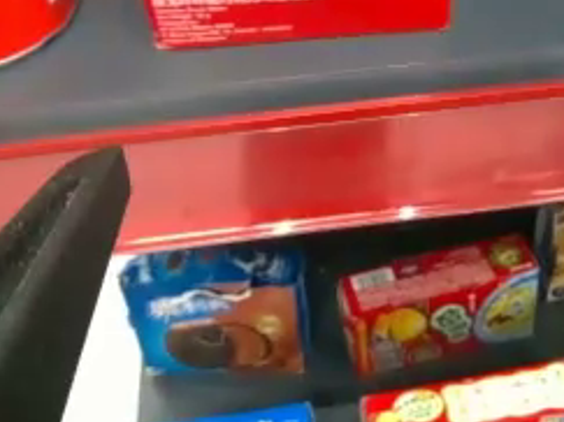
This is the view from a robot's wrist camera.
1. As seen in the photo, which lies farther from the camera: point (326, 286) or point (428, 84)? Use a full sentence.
Of the two, point (326, 286) and point (428, 84), the farther is point (326, 286).
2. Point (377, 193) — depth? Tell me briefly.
The camera depth at point (377, 193) is 24.0 cm.
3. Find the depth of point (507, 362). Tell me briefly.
The camera depth at point (507, 362) is 59.2 cm.
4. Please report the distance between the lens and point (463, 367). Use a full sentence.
From where the picture was taken, point (463, 367) is about 59.4 cm away.
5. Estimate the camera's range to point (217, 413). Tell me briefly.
Point (217, 413) is at a depth of 59.7 cm.
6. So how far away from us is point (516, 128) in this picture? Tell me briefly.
Measured from the camera, point (516, 128) is 22.9 cm away.
